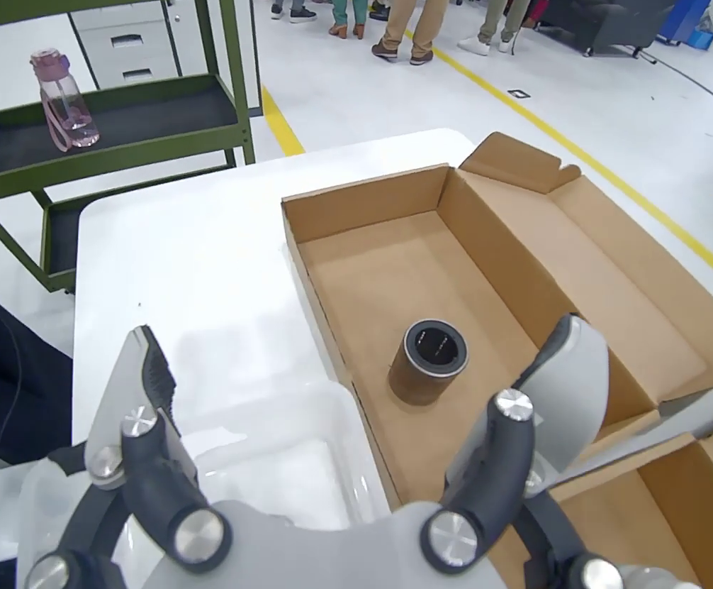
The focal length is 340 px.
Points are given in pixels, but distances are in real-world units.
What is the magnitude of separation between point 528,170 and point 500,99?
2122 millimetres

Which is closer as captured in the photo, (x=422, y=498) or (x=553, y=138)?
(x=422, y=498)

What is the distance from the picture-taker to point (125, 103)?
97.0cm

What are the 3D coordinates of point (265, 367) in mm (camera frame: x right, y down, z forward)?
(-90, 71, 319)

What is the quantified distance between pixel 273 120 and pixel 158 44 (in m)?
0.609

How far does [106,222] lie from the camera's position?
422mm

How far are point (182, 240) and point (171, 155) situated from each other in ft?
1.804

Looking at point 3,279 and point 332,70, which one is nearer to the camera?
point 3,279

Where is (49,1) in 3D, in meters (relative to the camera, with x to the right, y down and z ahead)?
(-0.558, -0.538, 0.551)

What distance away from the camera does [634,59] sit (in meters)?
2.927

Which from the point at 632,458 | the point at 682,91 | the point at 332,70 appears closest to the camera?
the point at 632,458

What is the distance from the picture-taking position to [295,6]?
114.06 inches

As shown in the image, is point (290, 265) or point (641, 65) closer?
point (290, 265)

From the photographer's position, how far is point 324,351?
328 millimetres

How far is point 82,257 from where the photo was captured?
38.8 cm

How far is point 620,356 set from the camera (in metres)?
0.273

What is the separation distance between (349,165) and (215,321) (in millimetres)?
307

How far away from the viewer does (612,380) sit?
0.910 feet

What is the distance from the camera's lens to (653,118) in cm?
219.5

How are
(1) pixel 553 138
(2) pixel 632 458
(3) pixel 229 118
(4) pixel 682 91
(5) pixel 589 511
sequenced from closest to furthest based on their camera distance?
(2) pixel 632 458, (5) pixel 589 511, (3) pixel 229 118, (1) pixel 553 138, (4) pixel 682 91

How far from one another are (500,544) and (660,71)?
4.119 metres

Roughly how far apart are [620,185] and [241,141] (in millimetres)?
1789

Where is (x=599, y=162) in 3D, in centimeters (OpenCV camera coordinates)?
(126.3, -69.1, 179.5)
